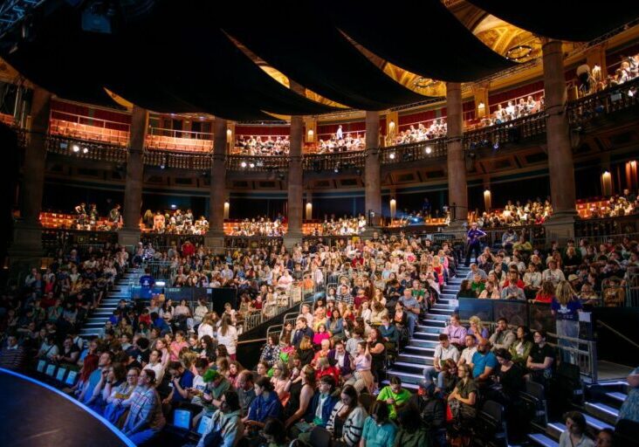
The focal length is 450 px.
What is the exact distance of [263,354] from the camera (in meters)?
8.98

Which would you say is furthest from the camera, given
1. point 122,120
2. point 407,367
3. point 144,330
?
point 122,120

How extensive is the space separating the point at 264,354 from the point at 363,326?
215 cm

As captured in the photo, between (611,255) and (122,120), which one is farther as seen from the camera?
(122,120)

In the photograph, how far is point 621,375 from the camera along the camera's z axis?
22.4ft

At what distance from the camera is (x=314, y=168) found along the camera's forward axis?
22.6 meters

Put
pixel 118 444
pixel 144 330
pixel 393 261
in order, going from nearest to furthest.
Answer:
pixel 118 444 → pixel 144 330 → pixel 393 261

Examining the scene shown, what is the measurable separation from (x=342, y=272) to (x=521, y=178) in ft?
42.4

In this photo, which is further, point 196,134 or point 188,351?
point 196,134

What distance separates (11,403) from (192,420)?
314 centimetres

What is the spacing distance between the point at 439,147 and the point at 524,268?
410 inches

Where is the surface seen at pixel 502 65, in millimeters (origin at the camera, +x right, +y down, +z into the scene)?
(3085, -2658, 7543)

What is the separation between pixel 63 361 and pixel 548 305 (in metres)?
9.78

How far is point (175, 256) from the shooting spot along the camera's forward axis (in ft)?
57.9

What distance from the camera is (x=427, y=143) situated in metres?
20.2

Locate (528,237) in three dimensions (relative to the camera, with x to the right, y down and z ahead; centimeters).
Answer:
(725, 50, 1551)

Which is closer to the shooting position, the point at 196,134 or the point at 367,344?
the point at 367,344

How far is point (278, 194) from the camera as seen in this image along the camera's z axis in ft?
91.8

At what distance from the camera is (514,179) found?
22.2m

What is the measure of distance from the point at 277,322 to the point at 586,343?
25.4 ft

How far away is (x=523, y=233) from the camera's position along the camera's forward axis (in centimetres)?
1425

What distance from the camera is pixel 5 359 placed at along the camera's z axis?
375 inches

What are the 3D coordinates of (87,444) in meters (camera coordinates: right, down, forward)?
(-2.70, 2.58, 5.21)
